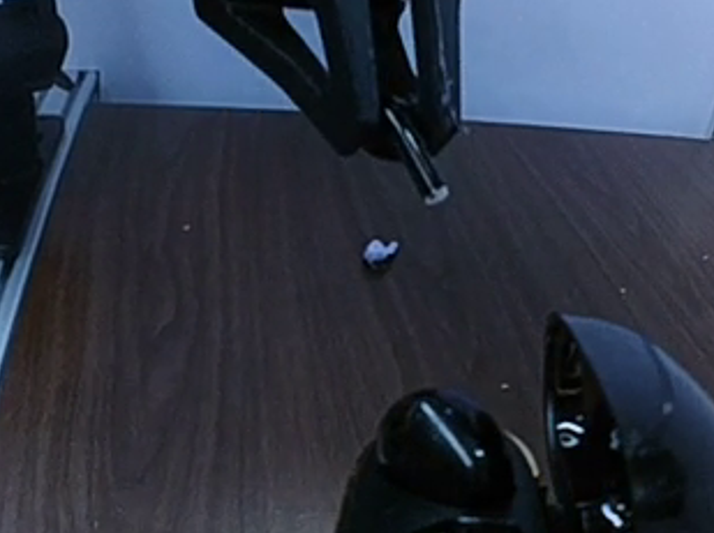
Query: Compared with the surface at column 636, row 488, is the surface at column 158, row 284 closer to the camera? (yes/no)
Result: No
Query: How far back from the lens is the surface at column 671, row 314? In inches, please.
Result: 20.9 inches
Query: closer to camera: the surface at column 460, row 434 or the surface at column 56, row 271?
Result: The surface at column 460, row 434
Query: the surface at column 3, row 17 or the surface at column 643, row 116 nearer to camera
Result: The surface at column 3, row 17
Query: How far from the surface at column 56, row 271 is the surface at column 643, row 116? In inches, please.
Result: 26.1 inches
